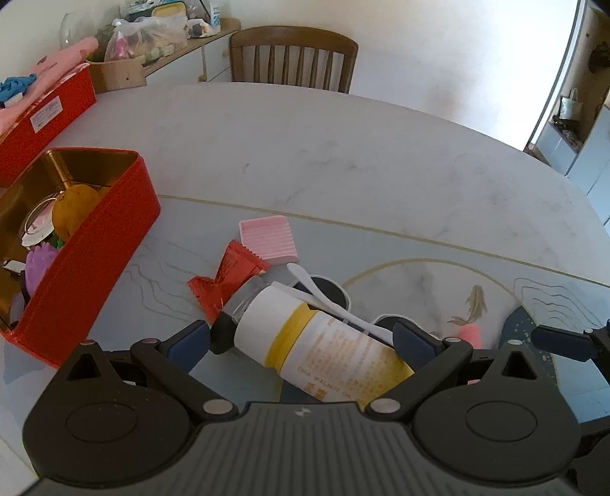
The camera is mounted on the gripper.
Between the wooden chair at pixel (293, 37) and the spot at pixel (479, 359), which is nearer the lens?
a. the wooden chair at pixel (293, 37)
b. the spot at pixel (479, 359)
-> b
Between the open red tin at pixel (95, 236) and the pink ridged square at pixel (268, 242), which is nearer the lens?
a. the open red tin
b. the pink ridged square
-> a
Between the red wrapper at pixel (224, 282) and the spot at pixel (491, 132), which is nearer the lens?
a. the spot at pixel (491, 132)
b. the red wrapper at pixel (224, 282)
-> b
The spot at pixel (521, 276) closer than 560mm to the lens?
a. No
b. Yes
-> b
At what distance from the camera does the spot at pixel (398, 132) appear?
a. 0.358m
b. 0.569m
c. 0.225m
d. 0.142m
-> a
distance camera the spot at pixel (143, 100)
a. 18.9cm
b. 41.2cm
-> b
